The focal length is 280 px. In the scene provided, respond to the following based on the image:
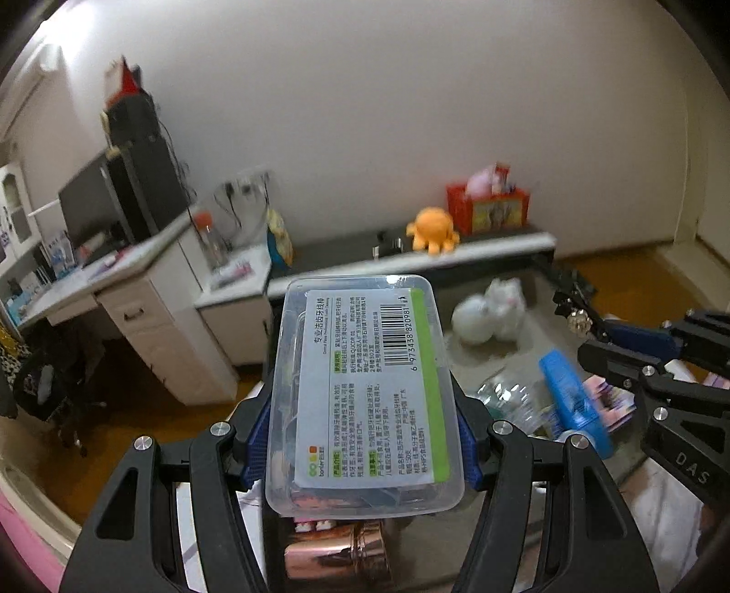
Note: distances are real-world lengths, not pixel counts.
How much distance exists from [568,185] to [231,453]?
1764 mm

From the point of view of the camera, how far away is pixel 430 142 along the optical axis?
102.8cm

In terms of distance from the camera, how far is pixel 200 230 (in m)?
1.014

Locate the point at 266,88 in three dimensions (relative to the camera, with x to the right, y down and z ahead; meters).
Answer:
(-0.362, -0.834, 0.830)

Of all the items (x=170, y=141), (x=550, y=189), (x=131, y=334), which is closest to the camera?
(x=131, y=334)

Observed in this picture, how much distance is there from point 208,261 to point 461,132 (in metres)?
1.231

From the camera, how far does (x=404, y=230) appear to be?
1.152 m

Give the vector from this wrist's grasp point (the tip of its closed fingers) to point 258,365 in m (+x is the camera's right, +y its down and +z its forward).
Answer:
(-0.445, 0.255, 1.040)

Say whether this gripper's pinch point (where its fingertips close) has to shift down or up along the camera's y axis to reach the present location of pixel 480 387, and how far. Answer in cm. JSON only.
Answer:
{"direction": "down", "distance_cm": 3.5}

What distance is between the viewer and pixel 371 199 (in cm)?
116.0

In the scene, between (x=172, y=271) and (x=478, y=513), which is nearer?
(x=478, y=513)

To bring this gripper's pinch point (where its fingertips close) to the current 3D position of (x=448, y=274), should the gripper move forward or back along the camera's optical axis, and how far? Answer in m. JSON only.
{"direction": "forward", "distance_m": 0.125}

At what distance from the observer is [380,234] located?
1132 millimetres

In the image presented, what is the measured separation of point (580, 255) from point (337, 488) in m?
2.042

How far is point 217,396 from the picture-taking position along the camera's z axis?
1055 mm

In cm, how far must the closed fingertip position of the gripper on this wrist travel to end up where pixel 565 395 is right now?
15.5

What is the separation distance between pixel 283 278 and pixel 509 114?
1249 mm

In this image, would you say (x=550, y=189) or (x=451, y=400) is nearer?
(x=451, y=400)

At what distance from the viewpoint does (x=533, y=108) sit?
915 mm

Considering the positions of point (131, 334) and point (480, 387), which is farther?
point (131, 334)

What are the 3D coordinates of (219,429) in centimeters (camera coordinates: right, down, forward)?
(-4.2, 3.9, 7.1)

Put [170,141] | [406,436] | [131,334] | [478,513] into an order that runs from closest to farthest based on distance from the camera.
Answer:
[406,436] → [478,513] → [131,334] → [170,141]

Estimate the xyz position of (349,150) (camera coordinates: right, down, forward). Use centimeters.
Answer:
(-3.5, -60.8, 103.0)

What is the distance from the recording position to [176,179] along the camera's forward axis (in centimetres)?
91.8

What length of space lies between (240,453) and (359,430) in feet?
0.114

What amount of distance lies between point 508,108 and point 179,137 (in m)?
1.469

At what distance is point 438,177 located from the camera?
3.678ft
